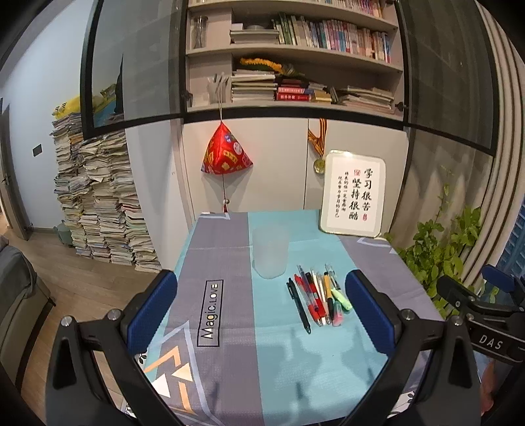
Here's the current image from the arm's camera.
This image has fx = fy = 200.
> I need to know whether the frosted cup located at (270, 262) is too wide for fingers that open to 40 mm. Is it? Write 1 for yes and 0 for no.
1
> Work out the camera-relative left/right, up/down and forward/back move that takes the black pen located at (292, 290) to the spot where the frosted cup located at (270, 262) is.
44 mm to the left, 57 mm up, 15 mm forward.
